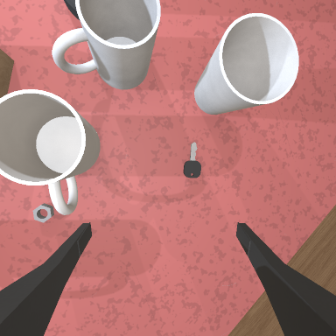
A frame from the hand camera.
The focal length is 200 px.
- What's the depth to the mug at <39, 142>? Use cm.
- Estimated at 23.9 cm.
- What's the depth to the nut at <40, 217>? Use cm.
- Estimated at 24.0 cm.
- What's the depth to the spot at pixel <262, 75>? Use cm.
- Estimated at 23.3 cm.
